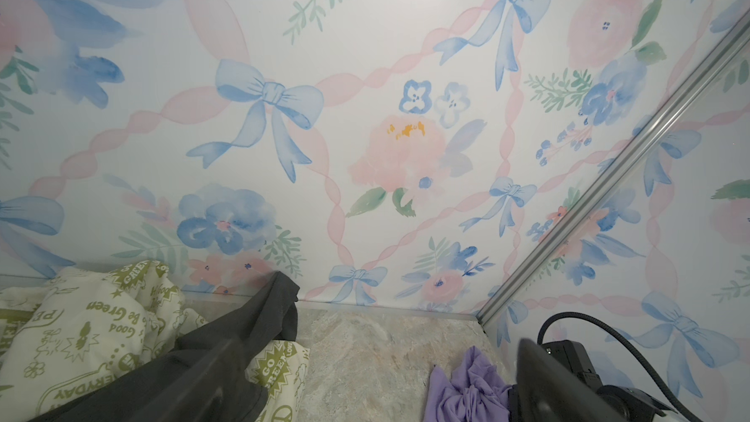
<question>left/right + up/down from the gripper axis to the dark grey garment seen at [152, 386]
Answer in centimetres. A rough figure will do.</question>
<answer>Left by 24 cm, down by 22 cm.</answer>
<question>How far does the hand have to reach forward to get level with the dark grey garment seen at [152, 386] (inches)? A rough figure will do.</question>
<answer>Approximately 5 in.</answer>
